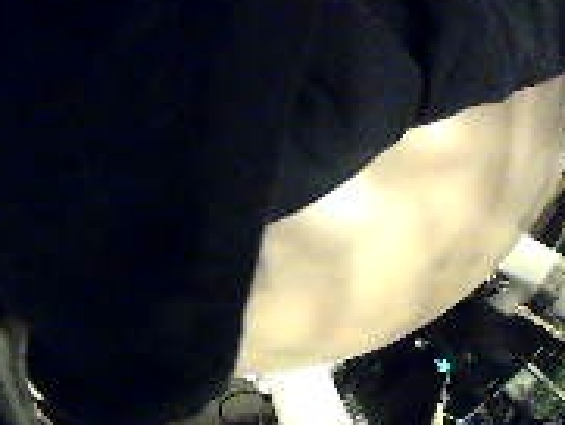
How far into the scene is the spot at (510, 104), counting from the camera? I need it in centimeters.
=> 12.6 cm
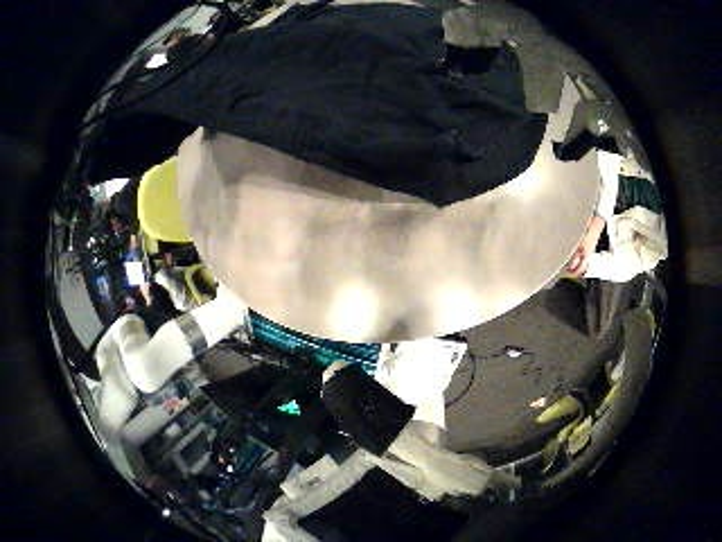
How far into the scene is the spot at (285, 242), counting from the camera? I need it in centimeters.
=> 21.6 cm
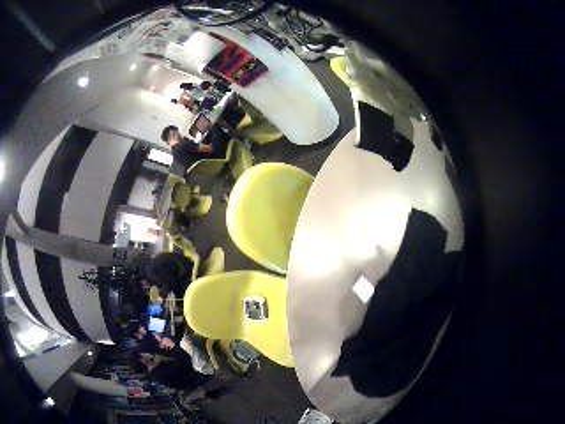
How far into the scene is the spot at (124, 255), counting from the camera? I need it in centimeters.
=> 281.4 cm
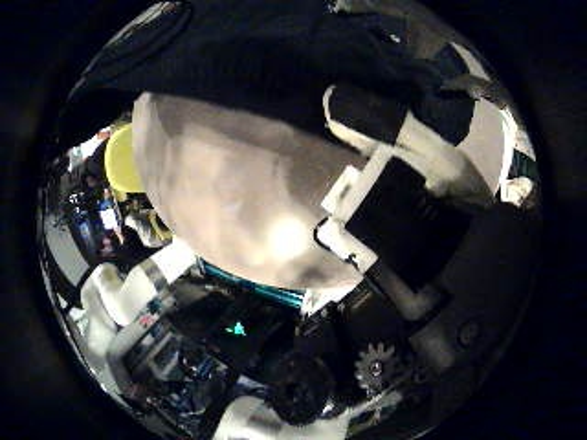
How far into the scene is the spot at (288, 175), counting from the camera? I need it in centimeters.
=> 14.5 cm
